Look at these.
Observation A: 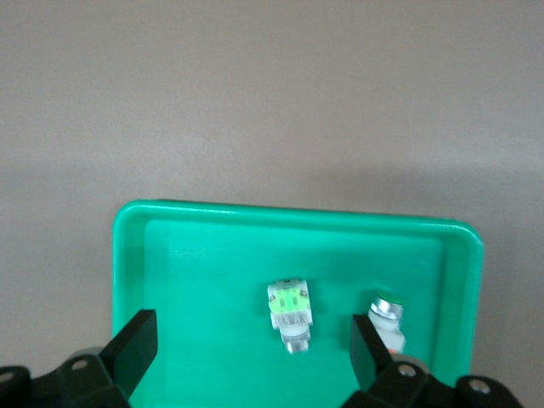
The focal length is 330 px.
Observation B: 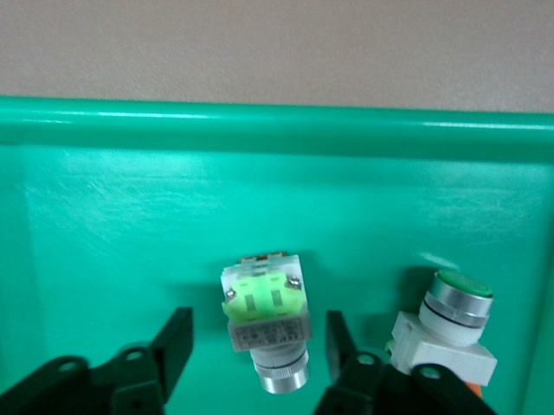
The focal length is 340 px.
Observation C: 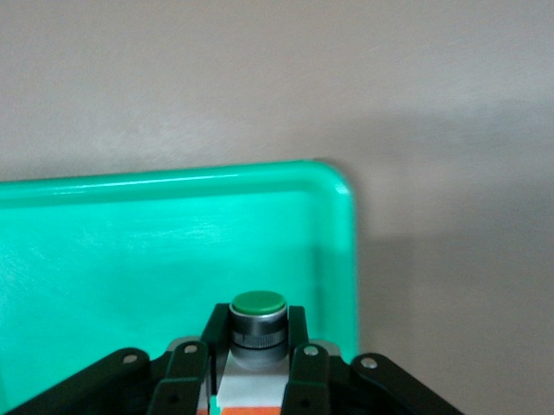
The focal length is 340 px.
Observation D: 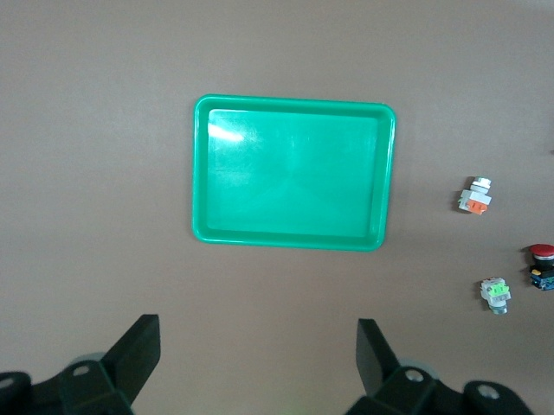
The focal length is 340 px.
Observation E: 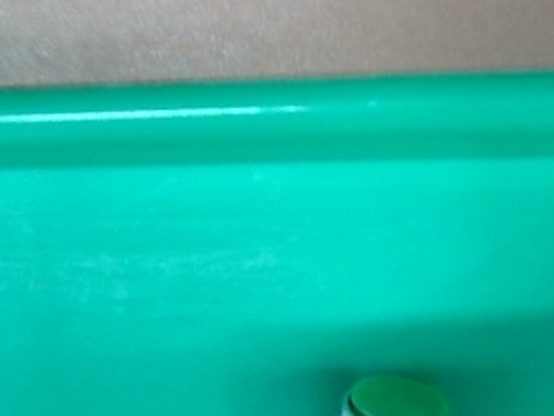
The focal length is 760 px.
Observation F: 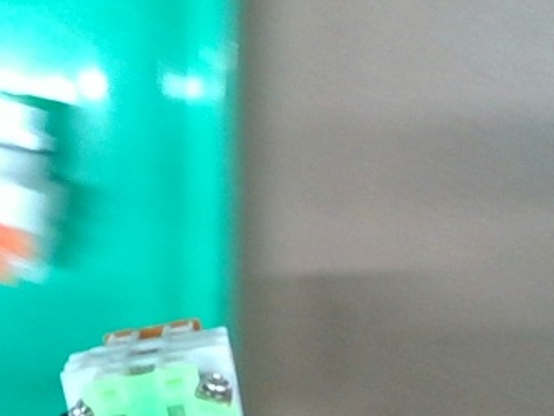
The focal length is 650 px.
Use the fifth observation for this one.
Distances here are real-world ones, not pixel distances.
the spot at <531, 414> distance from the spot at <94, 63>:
14cm
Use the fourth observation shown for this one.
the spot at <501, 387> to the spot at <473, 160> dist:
59cm
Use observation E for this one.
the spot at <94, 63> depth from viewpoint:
20cm
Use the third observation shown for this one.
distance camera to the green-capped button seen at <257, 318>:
13cm
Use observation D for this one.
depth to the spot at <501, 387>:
10cm
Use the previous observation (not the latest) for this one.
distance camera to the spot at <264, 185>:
19cm
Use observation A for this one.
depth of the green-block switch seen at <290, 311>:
30cm
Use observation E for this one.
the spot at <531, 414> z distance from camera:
19cm
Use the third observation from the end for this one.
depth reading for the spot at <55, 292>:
63cm
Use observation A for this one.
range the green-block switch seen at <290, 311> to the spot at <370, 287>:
8cm
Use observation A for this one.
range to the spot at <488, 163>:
30cm
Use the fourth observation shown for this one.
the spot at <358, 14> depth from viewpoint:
55cm
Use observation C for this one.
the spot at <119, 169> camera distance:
24cm
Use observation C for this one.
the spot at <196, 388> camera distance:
9cm
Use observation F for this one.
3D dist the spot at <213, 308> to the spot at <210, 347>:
8cm
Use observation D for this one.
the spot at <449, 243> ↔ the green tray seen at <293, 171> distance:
32cm
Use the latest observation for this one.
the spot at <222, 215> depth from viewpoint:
21cm
